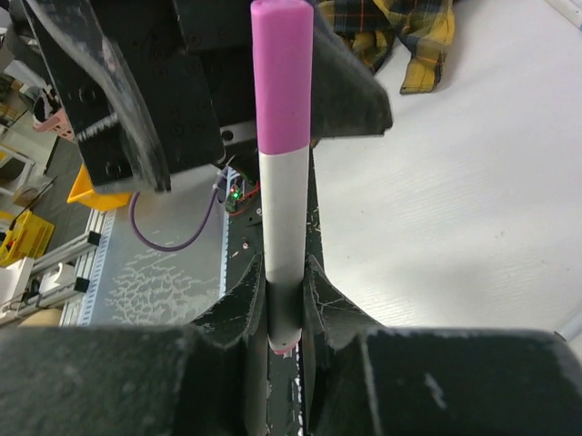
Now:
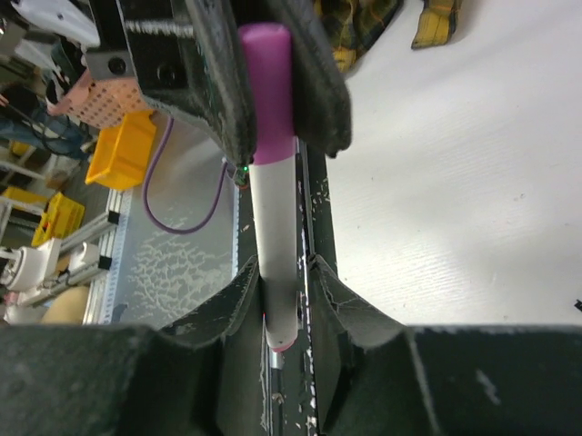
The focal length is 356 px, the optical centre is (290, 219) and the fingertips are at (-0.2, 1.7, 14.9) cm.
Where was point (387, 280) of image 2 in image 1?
[376, 309]
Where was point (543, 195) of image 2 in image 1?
[521, 234]
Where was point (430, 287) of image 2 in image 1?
[417, 317]
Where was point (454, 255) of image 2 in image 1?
[439, 288]
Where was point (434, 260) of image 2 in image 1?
[420, 292]
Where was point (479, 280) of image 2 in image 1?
[464, 313]
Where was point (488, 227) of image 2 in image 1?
[472, 262]
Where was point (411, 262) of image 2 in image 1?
[399, 293]
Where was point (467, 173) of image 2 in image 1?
[452, 210]
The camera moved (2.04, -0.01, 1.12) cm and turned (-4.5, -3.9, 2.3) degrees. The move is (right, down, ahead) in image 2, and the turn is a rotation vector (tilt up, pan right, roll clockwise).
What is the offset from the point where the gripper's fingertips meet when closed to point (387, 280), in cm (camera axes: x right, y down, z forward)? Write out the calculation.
In image 1: (376, 309)
Lens distortion: small
Without the rotation = (376, 309) rotated by (4.5, 3.9, -2.3) degrees = (404, 277)
Shift in x = 404 - 387 = 17 px
Pixels from centre = 404 - 290 = 114 px
Depth = (focal length * move right - pixels from centre * move ahead) / shift = (356 * 2.04 - 114 * 1.12) / 17 = (726.24 - 127.68) / 17 = 598.56 / 17 = 35.2 cm
Right of the camera = (x - centre x) * depth / focal length = (387 - 290) * 35.2 / 356 = 9.6 cm
Down from the camera = (y - centre y) * depth / focal length = (280 - 219) * 35.2 / 356 = 6.0 cm
Offset = (right, down, depth) - fingertips = (9.6, 6.0, 35.2) - (-0.2, 1.7, 14.9) = (9.8, 4.3, 20.3) cm
Would closing now pinch that exact spot? no
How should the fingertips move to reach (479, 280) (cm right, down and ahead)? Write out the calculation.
In image 1: (464, 313)
Lens distortion: small
Without the rotation = (464, 313) rotated by (4.5, 3.9, -2.3) degrees = (495, 279)
Shift in x = 495 - 479 = 16 px
Pixels from centre = 495 - 290 = 205 px
Depth = (focal length * move right - pixels from centre * move ahead) / shift = (356 * 2.04 - 205 * 1.12) / 16 = (726.24 - 229.6) / 16 = 496.64 / 16 = 31.0 cm
Right of the camera: about 16.6 cm
Down from the camera: about 5.4 cm
Offset = (right, down, depth) - fingertips = (16.6, 5.4, 31.0) - (-0.2, 1.7, 14.9) = (16.8, 3.7, 16.1) cm
Would closing now pinch that exact spot? no
